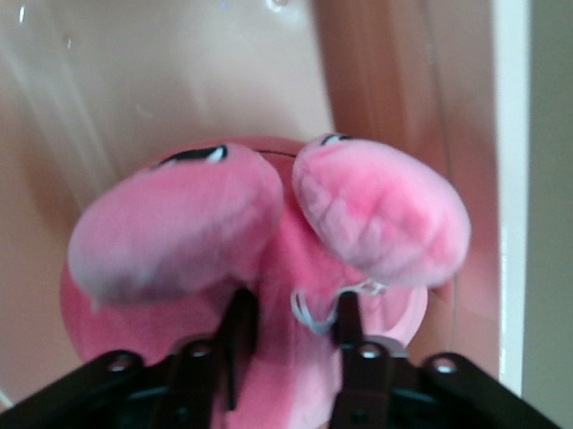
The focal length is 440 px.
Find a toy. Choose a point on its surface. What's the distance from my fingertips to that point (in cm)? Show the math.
Where the fingertips would meet: at (300, 319), depth ≈ 16.4 cm
Toy: at (293, 221), depth ≈ 15.4 cm
Ahead = object depth − fingertip depth = 15.4 − 16.4 = -1.0 cm
Right of the fingertips ≈ -0.2 cm
Down from the fingertips ≈ -3.8 cm
Straight-line distance = √(ahead² + right² + down²) = √((-1.0)² + (-0.2)² + (-3.8)²) = 3.9 cm
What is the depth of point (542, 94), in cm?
30.4
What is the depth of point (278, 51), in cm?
25.3
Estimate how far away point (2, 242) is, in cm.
21.1
